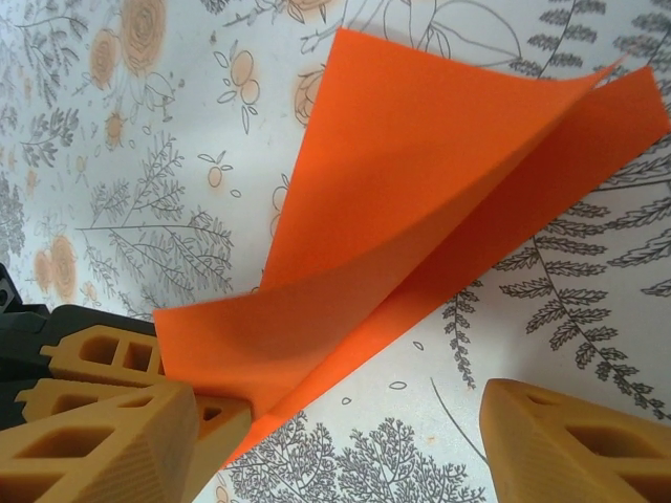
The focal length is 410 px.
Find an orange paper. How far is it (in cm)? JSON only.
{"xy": [427, 156], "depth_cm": 10.5}
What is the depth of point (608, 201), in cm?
8.5
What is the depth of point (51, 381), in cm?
11.5
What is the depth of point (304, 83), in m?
0.132
